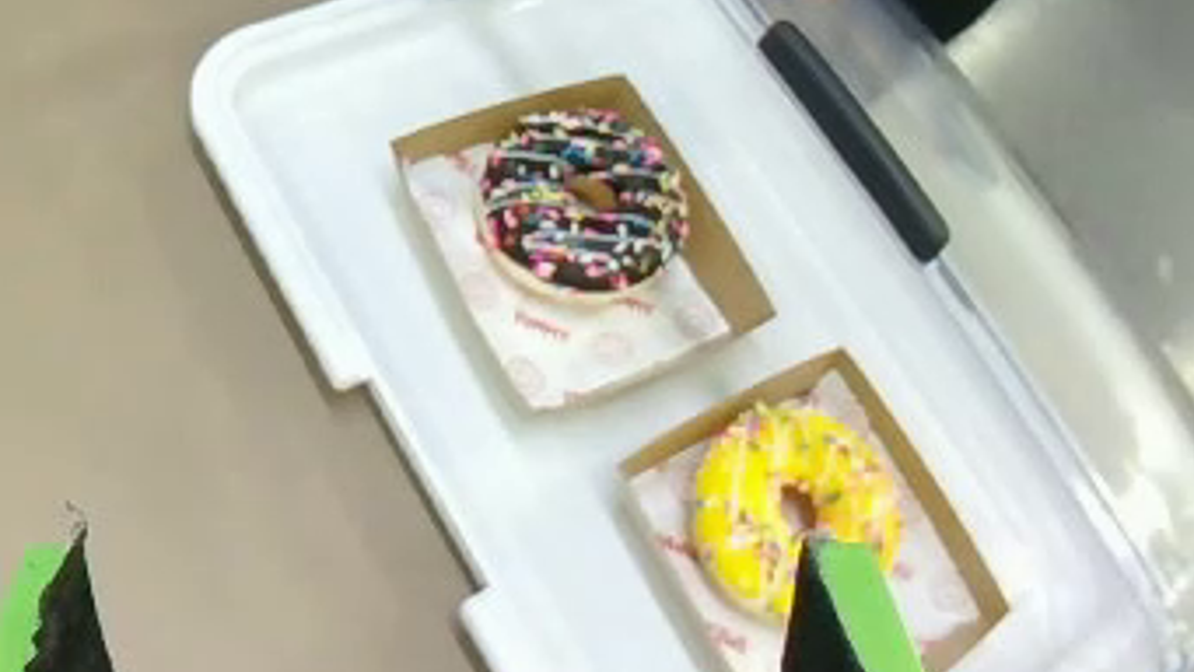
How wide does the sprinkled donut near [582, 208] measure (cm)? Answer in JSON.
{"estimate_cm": 9.2}
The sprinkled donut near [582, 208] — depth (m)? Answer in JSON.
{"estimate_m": 0.549}
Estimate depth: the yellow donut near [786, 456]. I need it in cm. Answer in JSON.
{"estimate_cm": 50.2}
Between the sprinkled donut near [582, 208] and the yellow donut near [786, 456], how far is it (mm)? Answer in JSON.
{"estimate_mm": 138}
